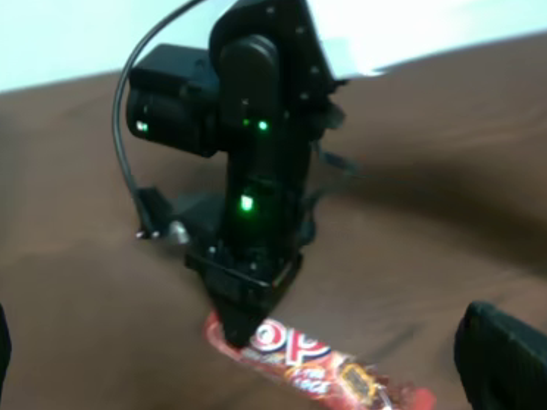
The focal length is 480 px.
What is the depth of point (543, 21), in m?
0.204
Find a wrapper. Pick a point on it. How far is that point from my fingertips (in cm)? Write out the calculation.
Where the fingertips would meet: pixel (224, 326), depth ~ 9.5 cm
Wrapper: pixel (288, 356), depth ~ 36.7 cm
Ahead = object depth - fingertip depth = 36.7 - 9.5 = 27.2 cm
Right of the fingertips ~ 4.7 cm
Down from the fingertips ~ 12.0 cm
Distance = sqrt(ahead**2 + right**2 + down**2) = sqrt(27.2**2 + 4.7**2 + 12.0**2) = 30.1 cm
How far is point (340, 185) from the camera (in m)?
0.539
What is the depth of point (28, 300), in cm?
44.6
